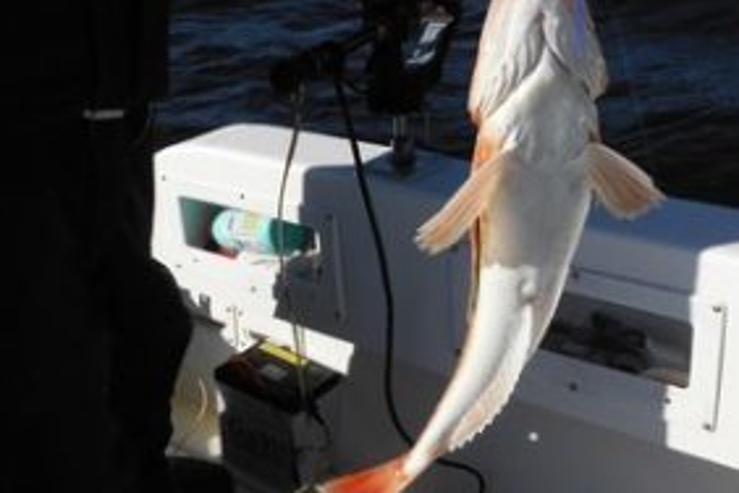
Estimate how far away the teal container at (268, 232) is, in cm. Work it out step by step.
Opposite edges: (210, 226), (314, 246)
Real size ≈ 26.4 cm
Size in the image = √((314 − 210)² + (246 − 226)²) = 106 px
Focal length ≈ 1050 px
Distance from the camera = focal length × real size ÷ size in the image = 1050 × 26.4 ÷ 106 = 261.5 cm
